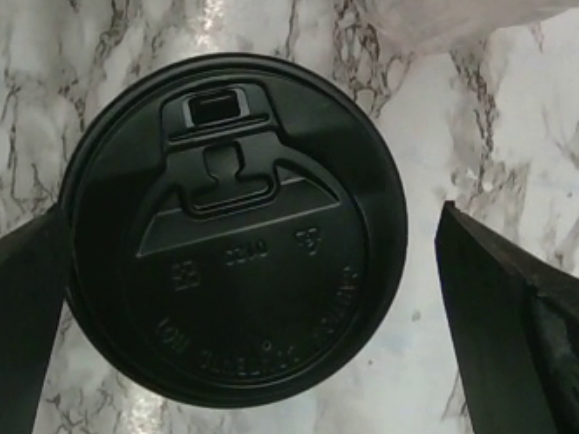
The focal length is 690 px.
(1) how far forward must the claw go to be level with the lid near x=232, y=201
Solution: 1.5 cm.
